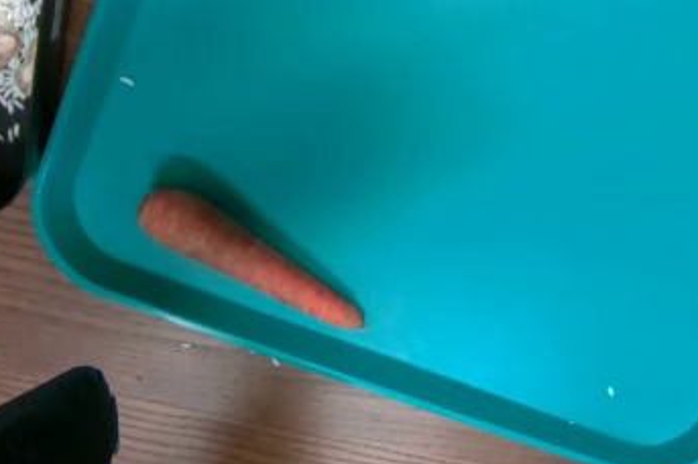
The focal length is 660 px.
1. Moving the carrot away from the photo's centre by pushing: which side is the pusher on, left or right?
right
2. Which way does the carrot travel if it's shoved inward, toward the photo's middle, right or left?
right
